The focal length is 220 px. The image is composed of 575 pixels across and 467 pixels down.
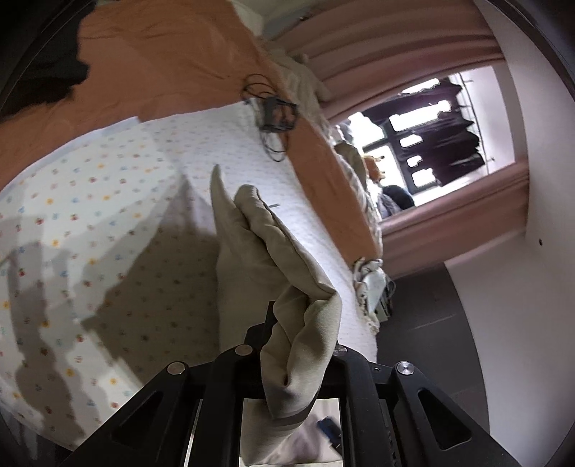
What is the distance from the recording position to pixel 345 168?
0.932 m

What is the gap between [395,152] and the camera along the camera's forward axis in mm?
2167

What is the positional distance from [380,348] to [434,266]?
1.049m

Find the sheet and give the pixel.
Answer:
[90,201]

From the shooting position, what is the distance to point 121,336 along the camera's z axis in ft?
0.526

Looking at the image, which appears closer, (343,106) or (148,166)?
(148,166)

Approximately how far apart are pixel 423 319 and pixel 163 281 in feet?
6.805

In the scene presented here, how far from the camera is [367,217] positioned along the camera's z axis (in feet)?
3.503

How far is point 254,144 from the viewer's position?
1.982 feet

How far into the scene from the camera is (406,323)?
5.710 feet

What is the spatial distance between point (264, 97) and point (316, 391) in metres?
0.778

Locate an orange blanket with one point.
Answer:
(162, 61)

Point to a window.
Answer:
[392, 167]

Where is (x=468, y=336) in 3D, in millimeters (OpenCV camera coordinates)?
(1502, 731, 1271)

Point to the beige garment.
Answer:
(266, 258)

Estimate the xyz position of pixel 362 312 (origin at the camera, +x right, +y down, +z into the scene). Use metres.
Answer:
(0.339, 0.296, 0.953)

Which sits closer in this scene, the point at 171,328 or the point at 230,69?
the point at 171,328

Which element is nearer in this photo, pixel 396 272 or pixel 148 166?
pixel 148 166

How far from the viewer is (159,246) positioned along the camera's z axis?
24.4cm

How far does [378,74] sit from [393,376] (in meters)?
1.667

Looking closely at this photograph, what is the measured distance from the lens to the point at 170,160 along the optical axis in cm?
30.1
